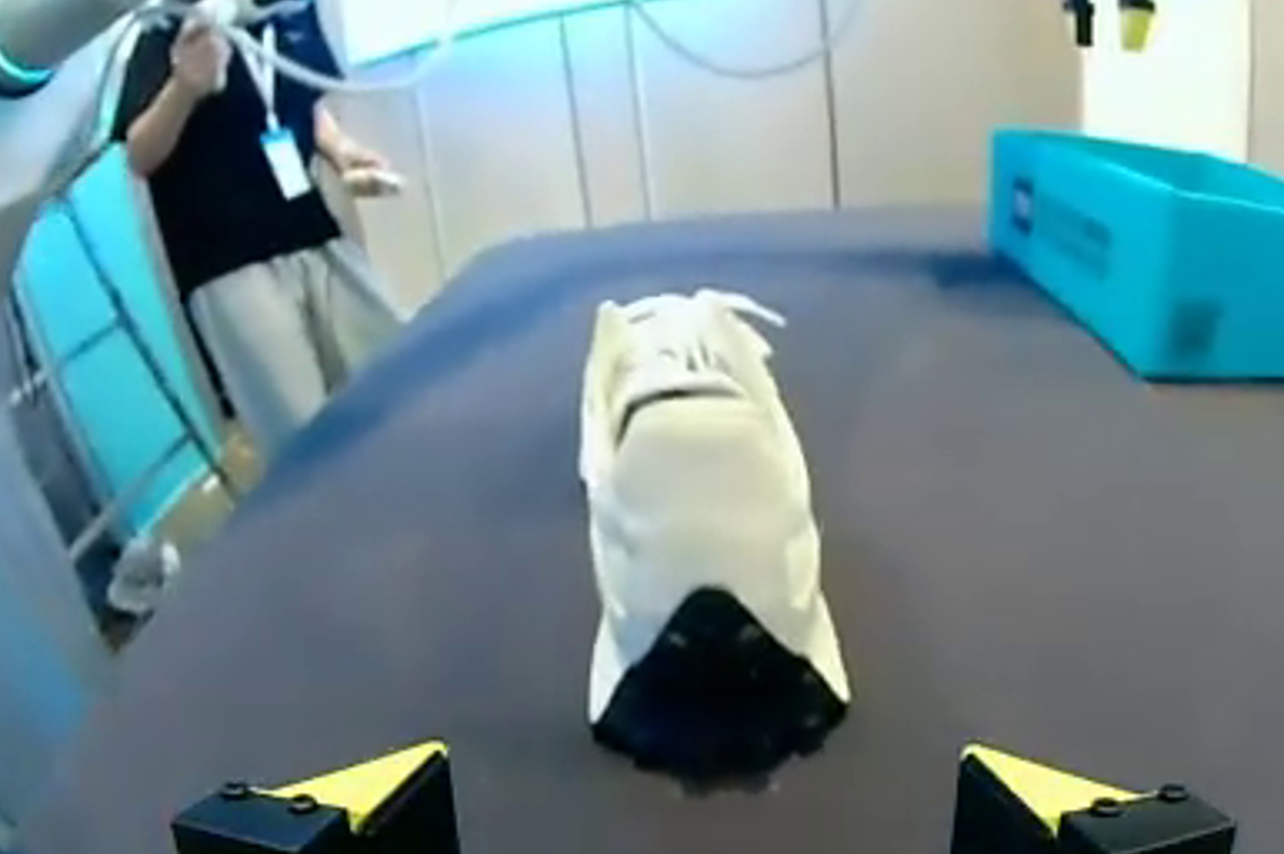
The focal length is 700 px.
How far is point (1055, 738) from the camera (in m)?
0.22
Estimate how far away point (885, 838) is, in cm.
19.8
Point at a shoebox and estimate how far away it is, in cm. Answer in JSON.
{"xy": [1212, 268], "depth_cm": 37.5}
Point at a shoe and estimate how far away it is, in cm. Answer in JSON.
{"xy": [715, 682], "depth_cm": 20.1}
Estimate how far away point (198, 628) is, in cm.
30.6
